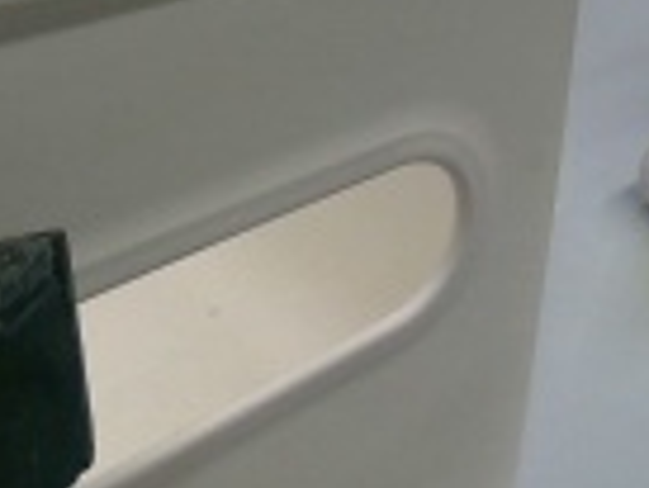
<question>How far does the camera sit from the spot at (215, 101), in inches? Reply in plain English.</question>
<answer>The range from the camera to the spot at (215, 101) is 4.7in.</answer>
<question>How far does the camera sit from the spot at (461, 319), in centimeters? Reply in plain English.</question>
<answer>The estimated depth of the spot at (461, 319) from the camera is 17.4cm.</answer>
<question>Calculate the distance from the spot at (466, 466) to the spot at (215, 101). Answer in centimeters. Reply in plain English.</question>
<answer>Measured in 3D, the distance from the spot at (466, 466) to the spot at (215, 101) is 10.8cm.</answer>
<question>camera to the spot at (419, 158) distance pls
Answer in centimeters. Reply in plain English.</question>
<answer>The camera sees the spot at (419, 158) at a depth of 14.9cm.</answer>
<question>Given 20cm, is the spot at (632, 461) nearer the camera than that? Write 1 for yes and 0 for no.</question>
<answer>0</answer>
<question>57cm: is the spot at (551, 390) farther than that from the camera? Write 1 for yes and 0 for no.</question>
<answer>0</answer>
